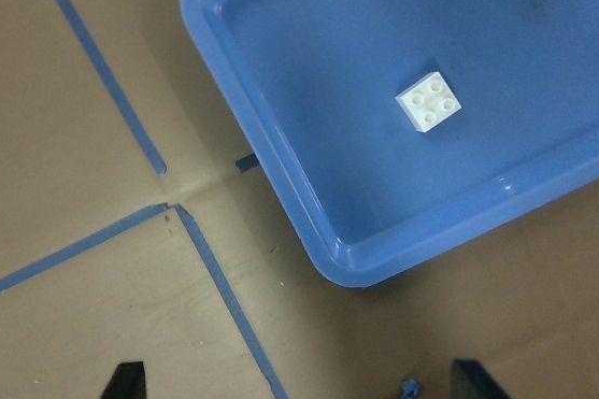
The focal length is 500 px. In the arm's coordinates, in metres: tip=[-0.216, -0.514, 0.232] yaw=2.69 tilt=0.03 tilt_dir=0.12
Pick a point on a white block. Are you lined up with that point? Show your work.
White block: pixel (429, 101)
Going straight down, the gripper lands at: (286, 219)
Error right in the picture ~ 0.105 m
Error up in the picture ~ 0.090 m
Picture right, in the arm's axes = (cos(yaw), sin(yaw)) = (cos(2.69), sin(2.69)) = (-0.900, 0.436)
Picture up, in the arm's axes = (-sin(yaw), cos(yaw)) = (-0.436, -0.900)
Move = error right * picture right + error up * picture up = 0.105 * (-0.900, 0.436) + 0.090 * (-0.436, -0.900) = (-0.134, -0.035) m
Goal = tip + move = (-0.216, -0.514) + (-0.134, -0.035) = (-0.350, -0.549) m
Length of the move = sqrt((-0.134)**2 + (-0.035)**2) = 0.138 m
Lined up (within 0.02 m)? 0.138 >= 0.02, so no
